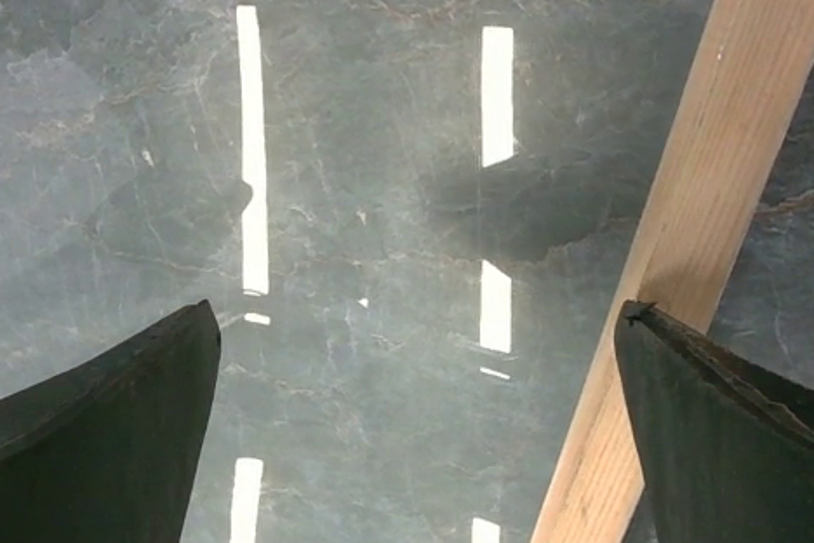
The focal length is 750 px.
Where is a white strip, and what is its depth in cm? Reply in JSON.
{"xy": [251, 54], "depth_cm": 19.8}
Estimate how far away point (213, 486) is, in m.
0.250
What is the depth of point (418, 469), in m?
0.212
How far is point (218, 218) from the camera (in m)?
0.218
